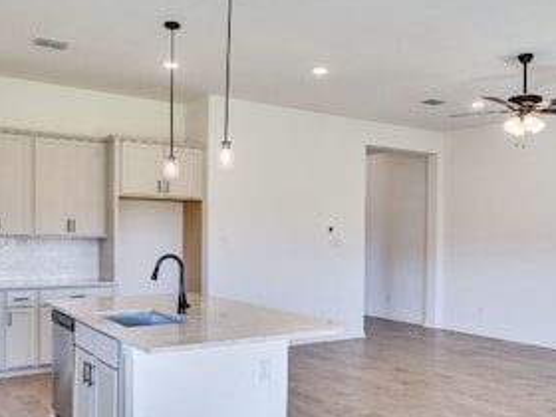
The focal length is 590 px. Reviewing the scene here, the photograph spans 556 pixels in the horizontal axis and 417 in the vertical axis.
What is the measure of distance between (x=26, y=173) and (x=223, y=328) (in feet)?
11.2

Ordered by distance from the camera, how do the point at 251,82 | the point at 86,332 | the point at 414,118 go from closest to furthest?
the point at 86,332 < the point at 251,82 < the point at 414,118

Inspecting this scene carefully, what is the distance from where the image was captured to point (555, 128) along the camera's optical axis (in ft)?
23.6

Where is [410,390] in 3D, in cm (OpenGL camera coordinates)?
(116, -160, -507)

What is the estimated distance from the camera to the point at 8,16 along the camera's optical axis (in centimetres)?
425

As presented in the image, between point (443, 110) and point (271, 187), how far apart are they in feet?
7.39

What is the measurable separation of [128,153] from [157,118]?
3.06 feet

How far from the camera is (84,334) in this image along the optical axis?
344 cm

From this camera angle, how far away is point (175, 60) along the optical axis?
17.2 ft

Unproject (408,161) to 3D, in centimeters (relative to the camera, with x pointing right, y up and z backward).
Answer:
(202, 70, -928)

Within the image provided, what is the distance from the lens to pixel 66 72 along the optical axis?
567cm

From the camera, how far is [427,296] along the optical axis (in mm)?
8564

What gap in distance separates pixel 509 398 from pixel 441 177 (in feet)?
13.7

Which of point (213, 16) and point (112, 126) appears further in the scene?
point (112, 126)

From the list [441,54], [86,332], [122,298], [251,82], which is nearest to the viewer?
[86,332]

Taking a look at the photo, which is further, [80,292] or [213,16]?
[80,292]

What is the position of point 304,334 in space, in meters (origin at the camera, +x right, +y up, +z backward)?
(0.14, -0.65, -2.98)

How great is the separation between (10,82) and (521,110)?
15.5ft

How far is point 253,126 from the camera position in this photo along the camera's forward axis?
6.89 metres

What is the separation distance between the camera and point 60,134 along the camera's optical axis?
19.1 feet

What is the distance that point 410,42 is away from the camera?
15.5ft

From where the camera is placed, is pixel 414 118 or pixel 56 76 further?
pixel 414 118

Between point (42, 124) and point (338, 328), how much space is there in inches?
170
